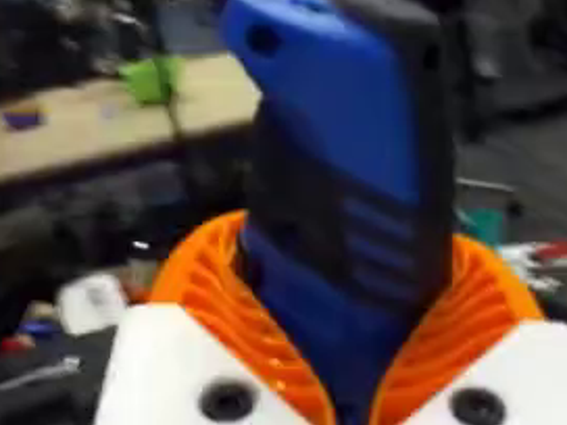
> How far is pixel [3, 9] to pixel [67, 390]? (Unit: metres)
About 3.697 metres, straight-line.
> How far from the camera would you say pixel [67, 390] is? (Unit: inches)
Maybe 36.1 inches.
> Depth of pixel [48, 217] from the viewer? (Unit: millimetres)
It's about 3099 millimetres away.
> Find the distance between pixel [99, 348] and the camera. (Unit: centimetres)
Maybe 98.3 centimetres.
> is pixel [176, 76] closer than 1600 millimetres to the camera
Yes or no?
no
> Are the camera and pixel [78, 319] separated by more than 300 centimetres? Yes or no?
no
